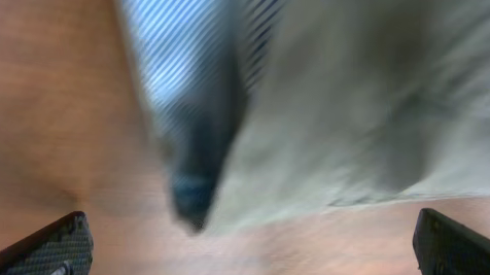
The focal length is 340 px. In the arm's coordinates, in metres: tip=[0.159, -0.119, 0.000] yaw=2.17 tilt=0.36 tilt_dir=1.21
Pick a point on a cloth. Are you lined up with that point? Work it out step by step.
Cloth: pixel (381, 43)
Spot straight below the gripper: (243, 190)
Error right in the picture ≈ 0.036 m
Error up in the picture ≈ 0.046 m
Picture right, in the arm's axes = (cos(yaw), sin(yaw)) = (cos(2.17), sin(2.17)) = (-0.564, 0.826)
Picture up, in the arm's axes = (-sin(yaw), cos(yaw)) = (-0.826, -0.564)
Move = error right × picture right + error up × picture up = 0.036 × (-0.564, 0.826) + 0.046 × (-0.826, -0.564) = (-0.058, 0.004) m
Target = tip + move = (0.159, -0.119) + (-0.058, 0.004) = (0.101, -0.115) m
Length of the move = √((-0.058)² + 0.004²) = 0.058 m
Lined up (within 0.02 m)? 0.058 ≥ 0.02, so no
